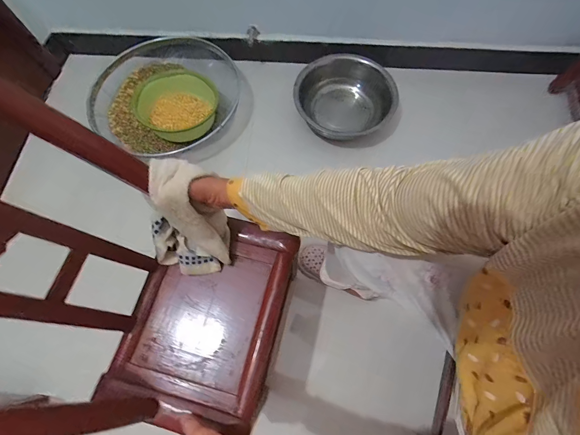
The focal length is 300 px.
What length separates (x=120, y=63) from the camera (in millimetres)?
1141

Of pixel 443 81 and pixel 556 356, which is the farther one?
pixel 443 81

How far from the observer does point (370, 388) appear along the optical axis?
756mm

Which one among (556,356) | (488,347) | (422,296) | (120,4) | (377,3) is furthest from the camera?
(120,4)

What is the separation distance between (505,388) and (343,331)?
55.2cm

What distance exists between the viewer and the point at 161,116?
3.279 ft

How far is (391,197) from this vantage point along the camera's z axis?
331mm

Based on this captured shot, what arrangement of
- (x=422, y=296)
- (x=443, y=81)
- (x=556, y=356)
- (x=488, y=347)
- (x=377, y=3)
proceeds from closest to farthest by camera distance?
(x=556, y=356) → (x=488, y=347) → (x=422, y=296) → (x=377, y=3) → (x=443, y=81)

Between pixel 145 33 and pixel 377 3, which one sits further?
pixel 145 33

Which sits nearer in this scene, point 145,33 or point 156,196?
point 156,196

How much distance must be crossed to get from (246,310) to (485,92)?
1.233 meters

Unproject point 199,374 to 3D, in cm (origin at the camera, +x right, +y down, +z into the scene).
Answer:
(-15.6, 27.1, 51.0)

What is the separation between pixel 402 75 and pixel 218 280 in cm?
100.6

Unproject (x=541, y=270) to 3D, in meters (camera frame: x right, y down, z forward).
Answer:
(0.189, 0.040, 0.222)

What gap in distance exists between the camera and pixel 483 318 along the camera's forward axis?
29.6 centimetres

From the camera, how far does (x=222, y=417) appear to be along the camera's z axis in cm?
48.0

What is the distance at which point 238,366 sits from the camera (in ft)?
1.689

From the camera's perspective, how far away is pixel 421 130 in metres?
1.304

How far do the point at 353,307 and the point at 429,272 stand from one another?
1.330 ft

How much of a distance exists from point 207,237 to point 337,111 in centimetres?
70.4

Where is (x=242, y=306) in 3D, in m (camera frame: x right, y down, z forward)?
(-0.089, 0.168, 0.556)

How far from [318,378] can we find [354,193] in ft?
2.003

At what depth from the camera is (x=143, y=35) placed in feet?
3.703
